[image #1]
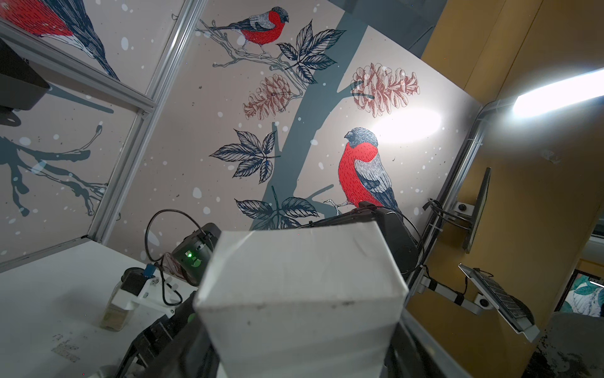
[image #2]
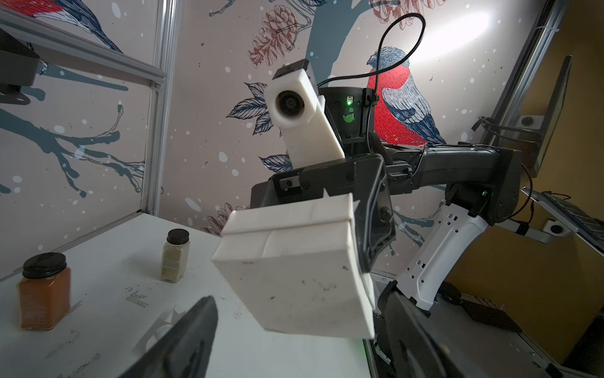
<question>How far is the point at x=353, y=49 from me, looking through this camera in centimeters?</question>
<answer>60.7cm</answer>
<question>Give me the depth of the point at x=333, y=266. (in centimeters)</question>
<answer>9.3cm</answer>
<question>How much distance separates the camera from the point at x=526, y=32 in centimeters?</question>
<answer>58.8cm</answer>
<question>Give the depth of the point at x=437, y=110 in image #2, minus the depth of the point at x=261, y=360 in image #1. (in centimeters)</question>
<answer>55.7cm</answer>
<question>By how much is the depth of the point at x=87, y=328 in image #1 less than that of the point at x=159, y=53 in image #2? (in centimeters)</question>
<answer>22.3cm</answer>
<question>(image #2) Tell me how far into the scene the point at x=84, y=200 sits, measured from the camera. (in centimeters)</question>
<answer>53.9cm</answer>
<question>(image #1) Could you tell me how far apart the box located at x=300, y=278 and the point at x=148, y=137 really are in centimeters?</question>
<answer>78.5cm</answer>
